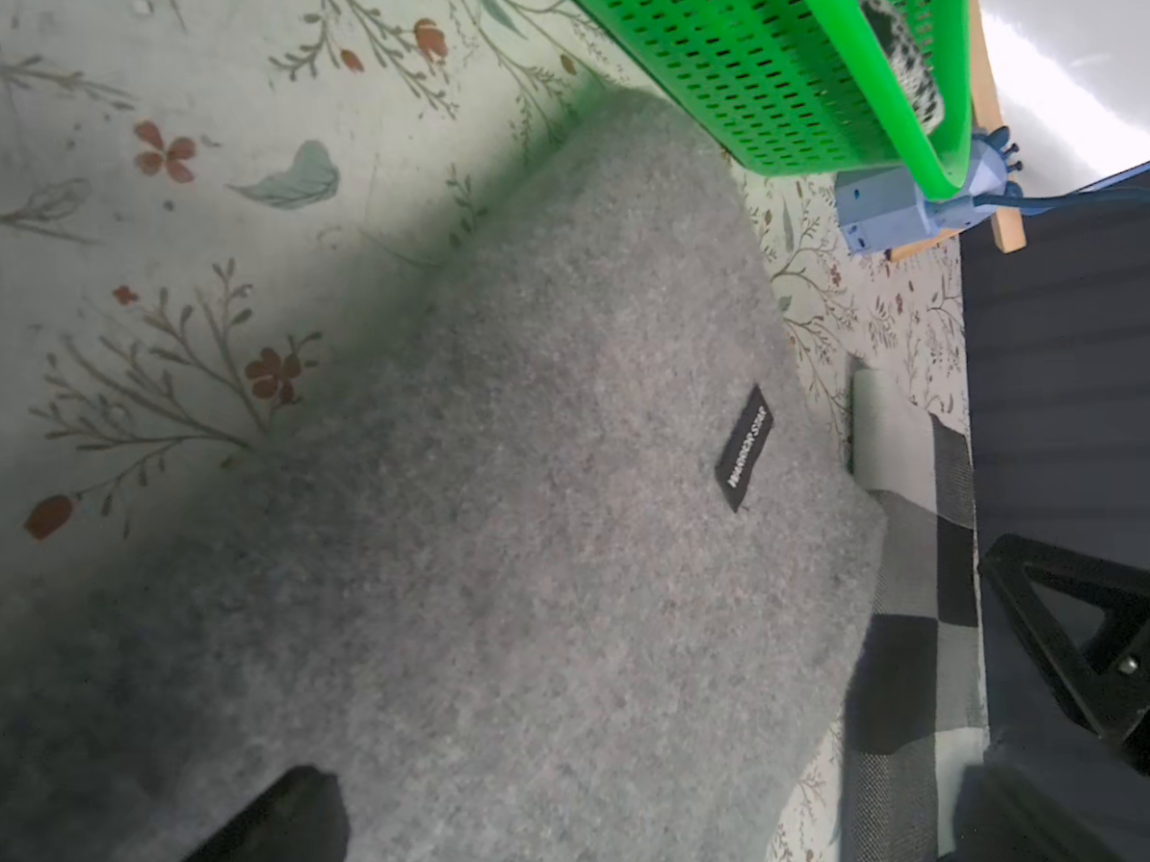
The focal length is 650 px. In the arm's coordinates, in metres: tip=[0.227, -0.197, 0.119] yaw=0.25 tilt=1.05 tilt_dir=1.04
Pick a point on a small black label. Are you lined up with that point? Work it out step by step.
Small black label: at (736, 464)
Spot straight below the gripper: (410, 731)
Offset right in the image ≈ 0.118 m
Offset up in the image ≈ 0.064 m
Image right, in the arm's axes = (cos(yaw), sin(yaw)) = (cos(0.25), sin(0.25)) = (0.969, 0.247)
Image up, in the arm's axes = (-sin(yaw), cos(yaw)) = (-0.247, 0.969)
Move = offset right · image right + offset up · image up = 0.118 · (0.969, 0.247) + 0.064 · (-0.247, 0.969) = (0.099, 0.091) m
Target = tip + move = (0.227, -0.197) + (0.099, 0.091) = (0.326, -0.106) m
Distance to move = √(0.099² + 0.091²) = 0.134 m
Lined up (within 0.02 m)? 0.134 ≥ 0.02, so no
